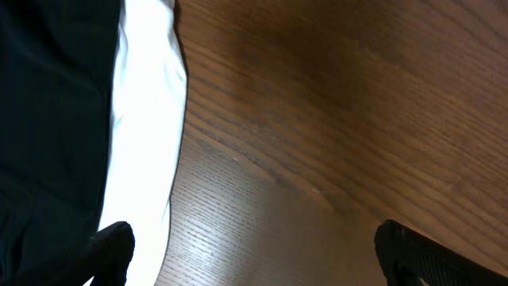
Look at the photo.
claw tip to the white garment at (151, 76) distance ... 0.176 m
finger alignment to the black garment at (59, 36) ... left: 0.155 m, up: 0.060 m
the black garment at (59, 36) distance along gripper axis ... 0.148 m
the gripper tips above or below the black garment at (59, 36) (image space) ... below
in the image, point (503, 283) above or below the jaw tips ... below
